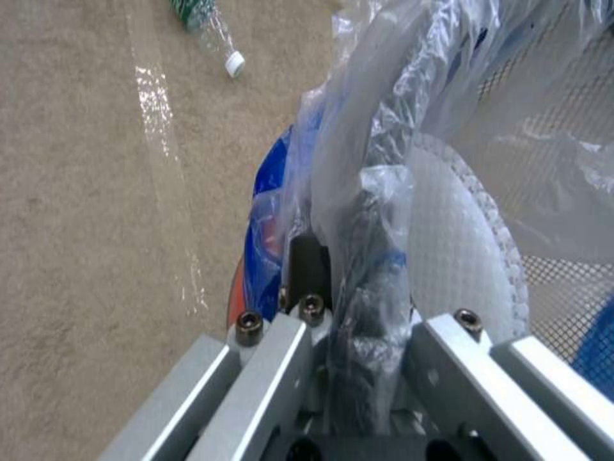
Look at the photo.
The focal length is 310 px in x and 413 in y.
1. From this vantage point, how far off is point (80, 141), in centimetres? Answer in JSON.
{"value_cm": 41.6}
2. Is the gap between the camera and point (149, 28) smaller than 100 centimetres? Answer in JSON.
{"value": true}
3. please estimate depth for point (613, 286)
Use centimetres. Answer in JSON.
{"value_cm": 17.7}
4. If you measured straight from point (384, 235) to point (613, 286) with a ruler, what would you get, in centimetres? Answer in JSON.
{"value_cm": 17.6}
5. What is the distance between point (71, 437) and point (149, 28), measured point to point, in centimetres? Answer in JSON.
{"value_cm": 44.9}
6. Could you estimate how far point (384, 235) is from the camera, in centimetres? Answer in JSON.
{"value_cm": 9.3}
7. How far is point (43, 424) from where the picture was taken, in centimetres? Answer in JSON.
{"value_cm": 32.6}
